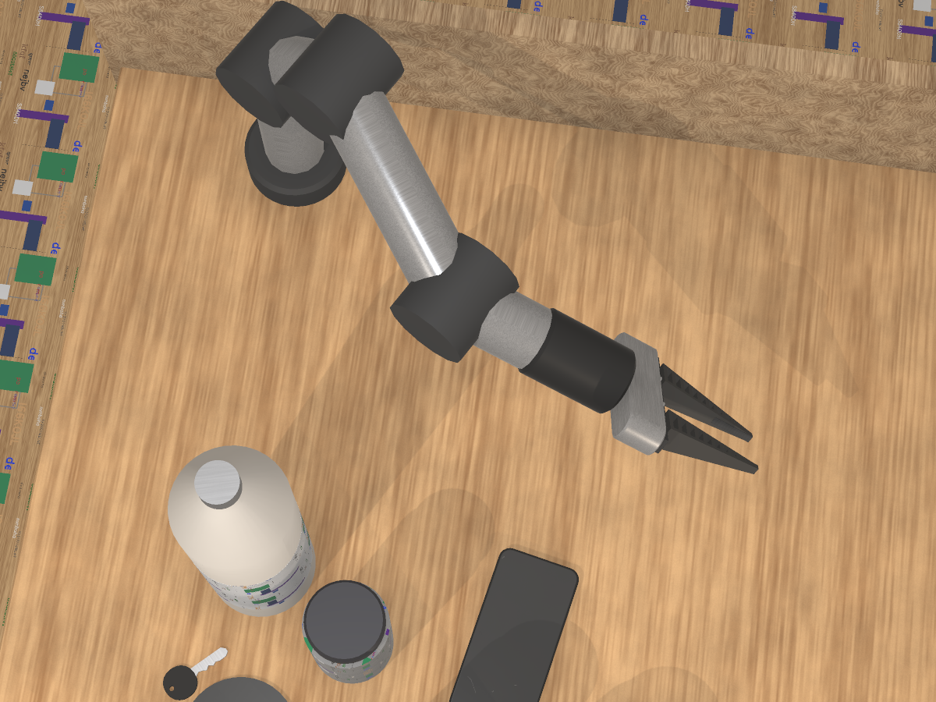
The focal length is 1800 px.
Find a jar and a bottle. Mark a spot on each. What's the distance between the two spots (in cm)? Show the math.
Jar: at (348, 631), depth: about 134.4 cm
Bottle: at (242, 530), depth: about 122.8 cm
Gap in the image plane: about 10.8 cm
Depth gap = 134.4 - 122.8 = 11.6 cm
Total distance = sqrt(gap in the image plane^2 + depth gap^2) = sqrt(10.8^2 + 11.6^2) = 15.8 cm
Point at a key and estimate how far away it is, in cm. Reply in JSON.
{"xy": [188, 676], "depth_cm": 145.9}
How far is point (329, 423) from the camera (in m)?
1.52
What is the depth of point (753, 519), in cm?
150.5
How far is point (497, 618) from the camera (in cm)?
147.0
